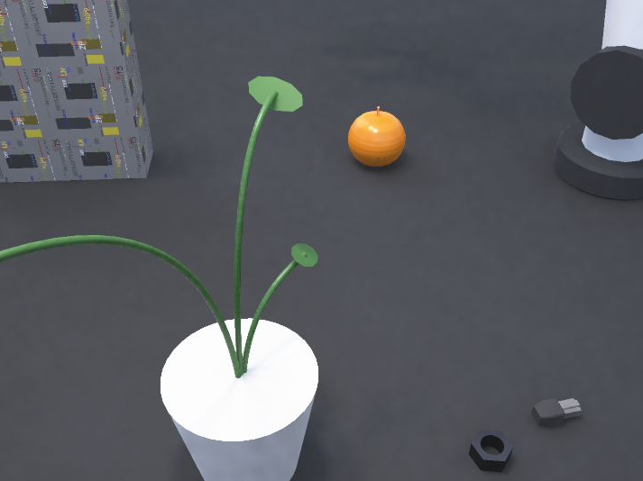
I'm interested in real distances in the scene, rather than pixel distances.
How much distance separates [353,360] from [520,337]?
0.480 feet

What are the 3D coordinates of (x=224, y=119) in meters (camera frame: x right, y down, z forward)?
(-0.125, -0.155, 0.893)

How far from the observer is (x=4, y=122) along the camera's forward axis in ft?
2.403

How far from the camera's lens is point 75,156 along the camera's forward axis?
0.762 m

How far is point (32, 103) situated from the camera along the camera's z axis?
28.35 inches

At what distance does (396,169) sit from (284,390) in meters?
0.418

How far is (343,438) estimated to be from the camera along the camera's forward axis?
1.693 feet

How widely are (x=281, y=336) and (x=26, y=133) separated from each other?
17.06 inches

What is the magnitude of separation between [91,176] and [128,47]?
0.509ft

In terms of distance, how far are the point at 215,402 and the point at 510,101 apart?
2.161ft

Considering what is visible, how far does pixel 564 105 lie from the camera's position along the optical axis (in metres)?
0.921

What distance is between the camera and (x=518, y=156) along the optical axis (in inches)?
32.40

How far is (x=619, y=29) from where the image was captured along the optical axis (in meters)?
0.681

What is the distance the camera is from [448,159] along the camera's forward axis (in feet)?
2.680

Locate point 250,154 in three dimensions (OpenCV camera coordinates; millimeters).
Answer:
(-39, -47, 383)

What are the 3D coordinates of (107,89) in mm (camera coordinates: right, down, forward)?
(-220, -155, 716)

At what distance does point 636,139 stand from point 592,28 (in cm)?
47.2

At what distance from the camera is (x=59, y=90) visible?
713mm
